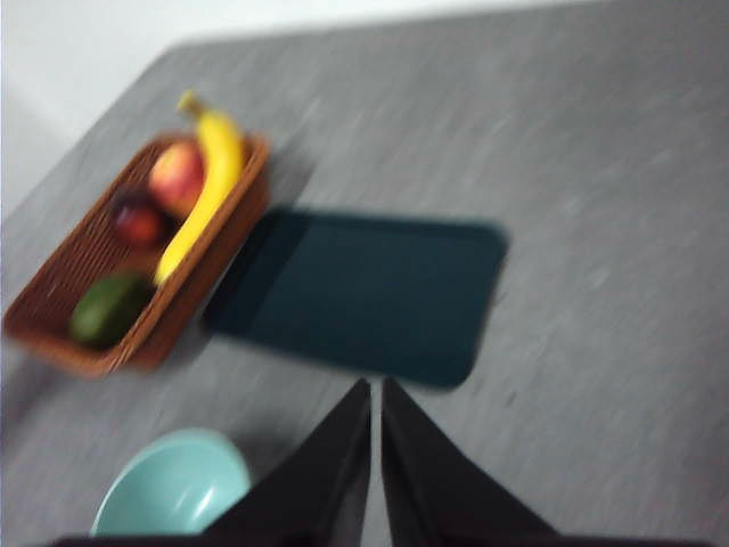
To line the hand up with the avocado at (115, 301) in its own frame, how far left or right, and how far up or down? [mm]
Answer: 242mm left, then 129mm down
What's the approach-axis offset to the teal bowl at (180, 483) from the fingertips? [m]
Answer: 0.202m
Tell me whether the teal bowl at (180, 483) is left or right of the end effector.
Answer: left
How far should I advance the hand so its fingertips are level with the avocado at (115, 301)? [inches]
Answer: 13.3in
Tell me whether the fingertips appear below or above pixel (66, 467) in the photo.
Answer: above
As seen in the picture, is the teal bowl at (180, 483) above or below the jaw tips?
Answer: below
